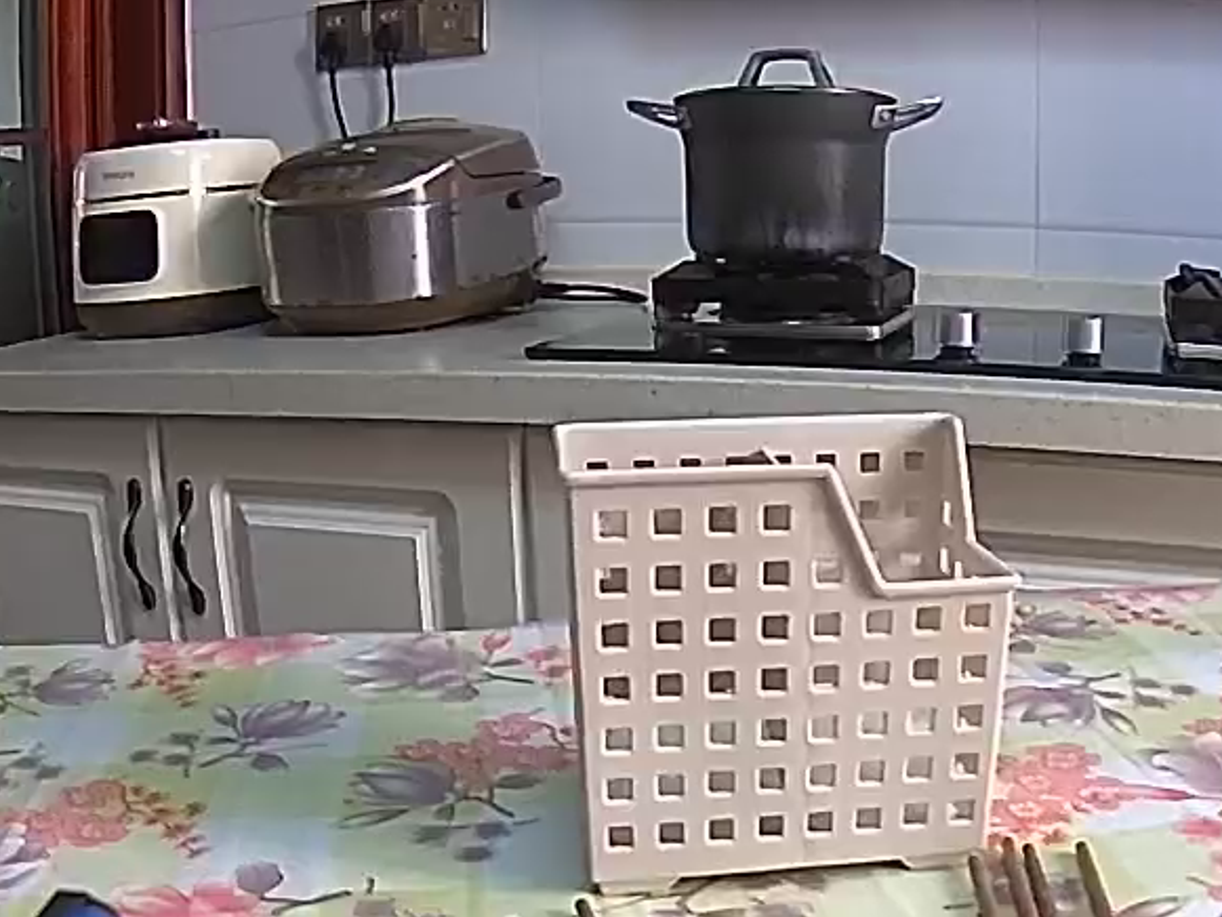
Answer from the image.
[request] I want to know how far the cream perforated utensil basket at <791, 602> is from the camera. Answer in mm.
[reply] Roughly 408 millimeters.
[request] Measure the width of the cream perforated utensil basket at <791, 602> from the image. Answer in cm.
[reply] It measures about 14.3 centimeters.
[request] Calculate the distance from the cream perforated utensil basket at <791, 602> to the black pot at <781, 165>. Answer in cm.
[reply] Somewhere around 79.1 centimeters.
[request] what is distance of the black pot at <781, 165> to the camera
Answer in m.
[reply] Maybe 1.115 meters.
